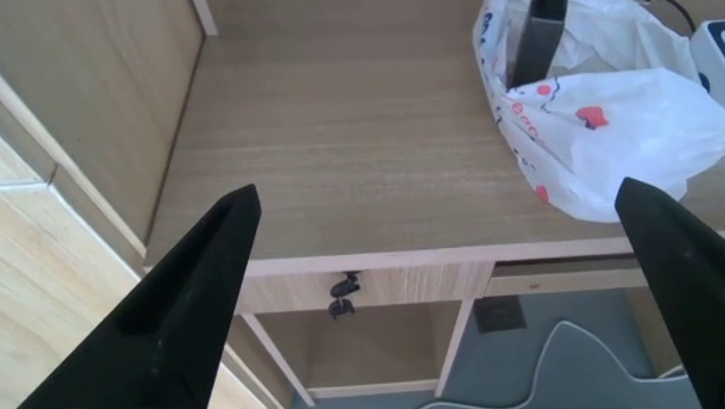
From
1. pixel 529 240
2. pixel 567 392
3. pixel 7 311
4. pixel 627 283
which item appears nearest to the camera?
pixel 529 240

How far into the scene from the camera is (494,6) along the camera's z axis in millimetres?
472

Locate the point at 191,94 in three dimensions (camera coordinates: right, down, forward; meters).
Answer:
(-0.193, -0.123, 0.535)

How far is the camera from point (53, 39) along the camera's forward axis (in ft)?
1.052

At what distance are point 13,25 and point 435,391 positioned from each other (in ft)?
3.000

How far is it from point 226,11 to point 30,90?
0.383 metres

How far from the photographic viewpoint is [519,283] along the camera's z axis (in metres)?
0.509

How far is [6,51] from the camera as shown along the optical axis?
10.98 inches

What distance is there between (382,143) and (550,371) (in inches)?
31.65

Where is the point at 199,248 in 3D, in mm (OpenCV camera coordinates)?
(-36, 10, 103)

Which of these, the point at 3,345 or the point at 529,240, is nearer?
the point at 529,240

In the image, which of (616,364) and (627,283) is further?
(616,364)

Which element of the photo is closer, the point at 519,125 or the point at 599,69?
the point at 519,125

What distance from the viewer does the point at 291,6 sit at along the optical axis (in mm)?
633

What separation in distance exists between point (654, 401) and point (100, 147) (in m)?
1.136

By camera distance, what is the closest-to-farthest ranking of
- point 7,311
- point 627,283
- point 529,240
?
point 529,240 → point 7,311 → point 627,283

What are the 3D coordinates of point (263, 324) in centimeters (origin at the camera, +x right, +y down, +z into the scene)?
(-13.2, 16.2, 62.4)

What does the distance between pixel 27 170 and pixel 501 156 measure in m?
0.390

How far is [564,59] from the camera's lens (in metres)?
0.541

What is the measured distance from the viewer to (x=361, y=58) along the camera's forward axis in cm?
56.4

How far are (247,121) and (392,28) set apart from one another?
0.757ft

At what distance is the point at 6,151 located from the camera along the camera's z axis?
0.295 m

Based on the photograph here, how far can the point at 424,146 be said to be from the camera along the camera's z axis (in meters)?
0.475
